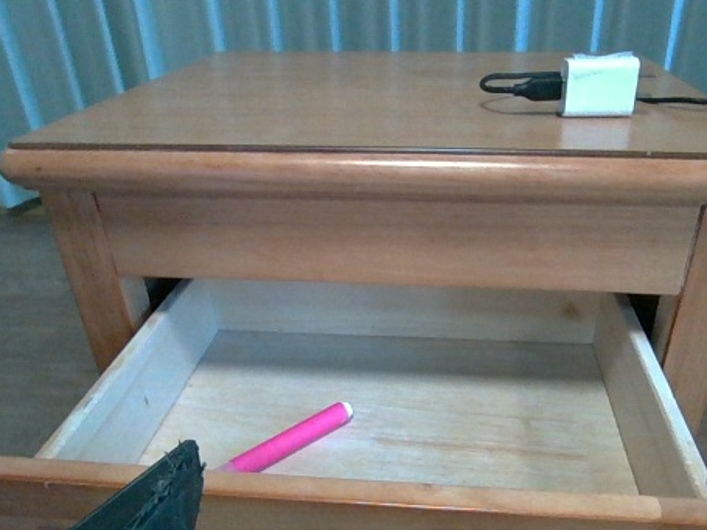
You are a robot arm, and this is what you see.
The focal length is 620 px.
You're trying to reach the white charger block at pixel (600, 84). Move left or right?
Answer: For the white charger block at pixel (600, 84), it's right.
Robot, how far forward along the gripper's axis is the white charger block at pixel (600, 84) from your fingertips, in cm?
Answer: Something like 35.5 centimetres.
